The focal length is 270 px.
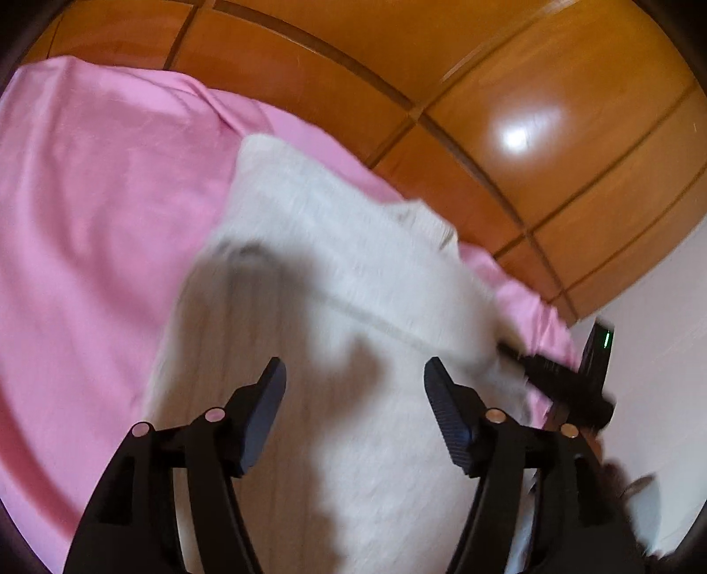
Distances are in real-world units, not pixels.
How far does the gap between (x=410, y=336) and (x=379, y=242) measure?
8.9cm

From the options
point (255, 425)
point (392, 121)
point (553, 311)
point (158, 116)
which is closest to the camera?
point (255, 425)

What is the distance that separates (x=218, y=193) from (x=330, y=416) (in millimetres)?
175

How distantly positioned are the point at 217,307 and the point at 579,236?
845mm

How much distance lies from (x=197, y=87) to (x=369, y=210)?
282 millimetres

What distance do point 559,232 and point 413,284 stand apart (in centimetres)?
58.8

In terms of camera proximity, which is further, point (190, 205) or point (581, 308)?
point (581, 308)

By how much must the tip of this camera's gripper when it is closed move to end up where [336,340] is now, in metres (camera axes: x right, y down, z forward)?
(-0.009, -0.005, 0.039)

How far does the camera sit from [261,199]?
18.2 centimetres

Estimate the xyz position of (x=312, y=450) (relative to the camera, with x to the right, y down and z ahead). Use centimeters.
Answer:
(-2.0, 8.0, 12.0)

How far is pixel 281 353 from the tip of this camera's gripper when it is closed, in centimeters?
3.9

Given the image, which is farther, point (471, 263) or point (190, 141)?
point (471, 263)

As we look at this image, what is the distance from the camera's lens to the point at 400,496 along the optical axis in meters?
0.13

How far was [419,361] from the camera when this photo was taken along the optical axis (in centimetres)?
20.9

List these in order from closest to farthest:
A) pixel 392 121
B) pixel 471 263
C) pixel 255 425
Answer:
pixel 255 425, pixel 392 121, pixel 471 263

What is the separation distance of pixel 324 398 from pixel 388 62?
1.397 feet

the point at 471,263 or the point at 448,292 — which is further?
the point at 471,263

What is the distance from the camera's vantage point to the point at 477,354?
26.7 cm

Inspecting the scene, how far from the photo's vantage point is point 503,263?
24.81 inches

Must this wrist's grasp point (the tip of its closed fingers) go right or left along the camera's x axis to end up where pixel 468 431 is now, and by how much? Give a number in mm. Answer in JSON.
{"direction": "right", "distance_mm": 37}

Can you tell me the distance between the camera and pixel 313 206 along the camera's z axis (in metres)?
0.21

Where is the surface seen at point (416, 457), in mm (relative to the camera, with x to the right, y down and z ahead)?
(44, 109, 152)

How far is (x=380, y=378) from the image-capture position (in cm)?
17.4

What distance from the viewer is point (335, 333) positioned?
0.17m

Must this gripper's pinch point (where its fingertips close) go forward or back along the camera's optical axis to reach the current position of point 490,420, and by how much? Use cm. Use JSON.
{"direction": "back", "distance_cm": 5.8}

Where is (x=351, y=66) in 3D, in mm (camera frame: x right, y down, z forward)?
(1, -330, 289)

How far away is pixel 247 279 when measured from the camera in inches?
6.02
